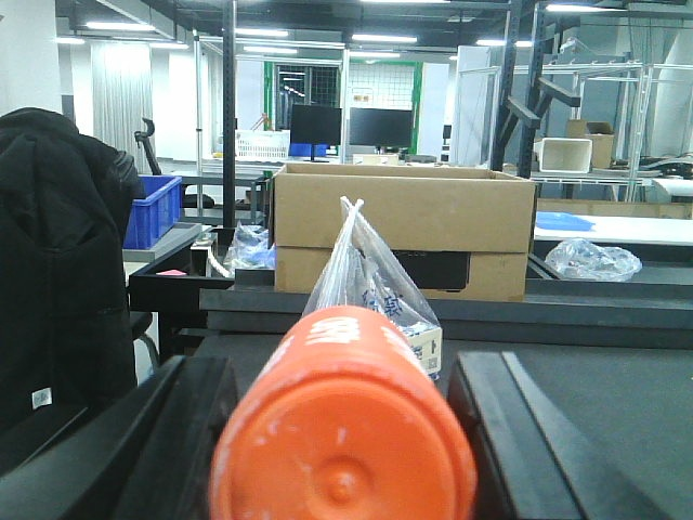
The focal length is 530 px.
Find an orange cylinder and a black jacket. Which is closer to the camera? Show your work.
Orange cylinder: pixel (344, 433), depth ≈ 8.2 cm
Black jacket: pixel (54, 271), depth ≈ 92.0 cm
Compare the depths: 8.2 < 92.0
Closer: orange cylinder
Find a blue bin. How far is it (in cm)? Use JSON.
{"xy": [152, 209], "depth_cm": 144.1}
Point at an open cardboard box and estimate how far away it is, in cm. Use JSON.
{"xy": [401, 222], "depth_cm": 91.4}
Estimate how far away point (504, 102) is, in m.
1.803
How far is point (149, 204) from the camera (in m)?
1.420
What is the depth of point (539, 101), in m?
1.911
